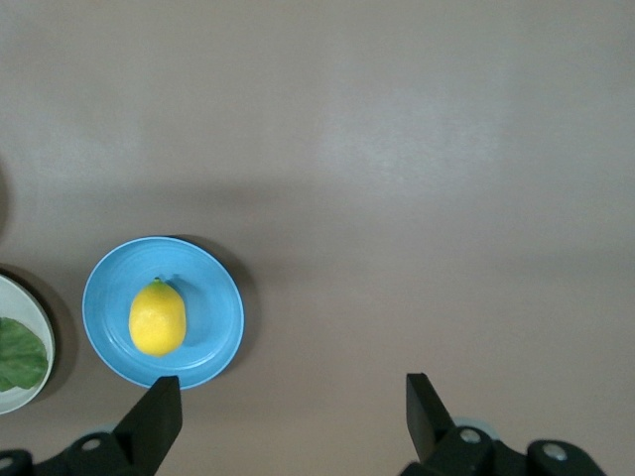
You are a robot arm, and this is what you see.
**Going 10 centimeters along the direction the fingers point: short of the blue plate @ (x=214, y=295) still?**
yep

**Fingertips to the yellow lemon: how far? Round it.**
around 32 centimeters

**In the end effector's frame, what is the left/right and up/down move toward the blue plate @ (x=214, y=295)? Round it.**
12 centimeters left and 5 centimeters down

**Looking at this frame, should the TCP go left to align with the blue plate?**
yep

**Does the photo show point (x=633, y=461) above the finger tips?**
nope

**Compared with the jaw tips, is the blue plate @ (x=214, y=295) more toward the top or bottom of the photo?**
top

